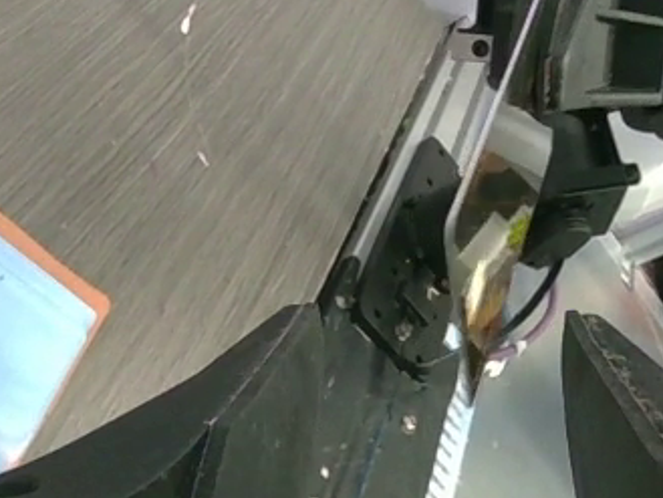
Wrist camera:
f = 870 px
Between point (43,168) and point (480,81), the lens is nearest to point (43,168).
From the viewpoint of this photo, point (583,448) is 12 cm away.
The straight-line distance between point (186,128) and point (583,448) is 37 cm.
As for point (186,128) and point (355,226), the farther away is point (355,226).
